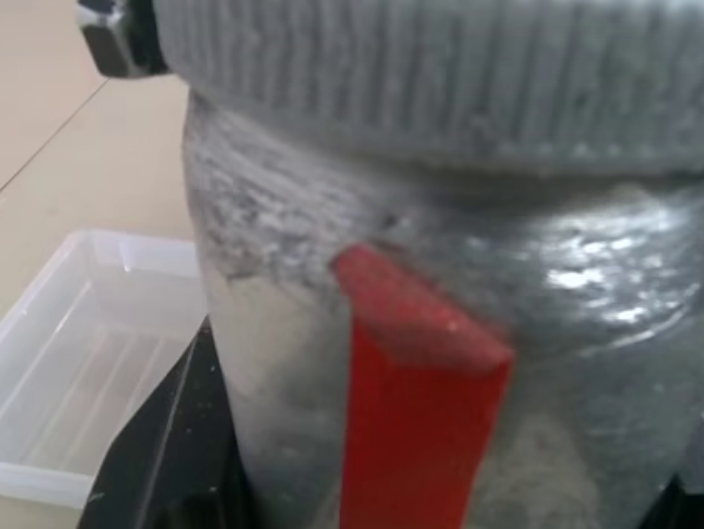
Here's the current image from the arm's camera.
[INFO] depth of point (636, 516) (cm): 6.2
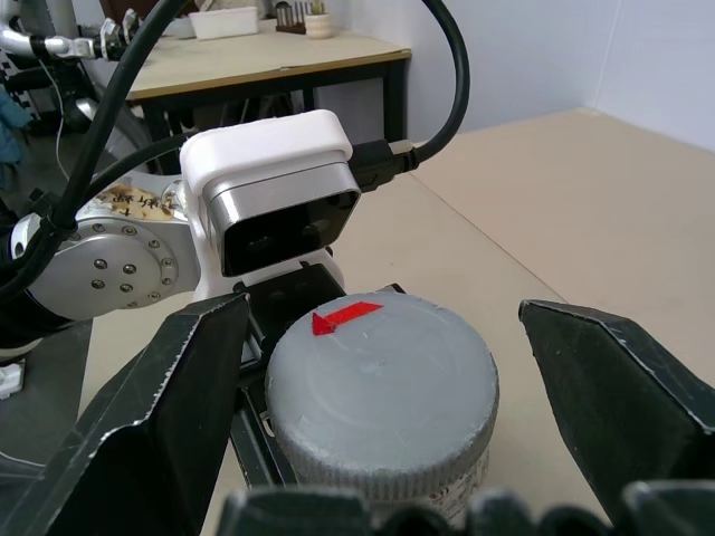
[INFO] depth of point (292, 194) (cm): 11.9
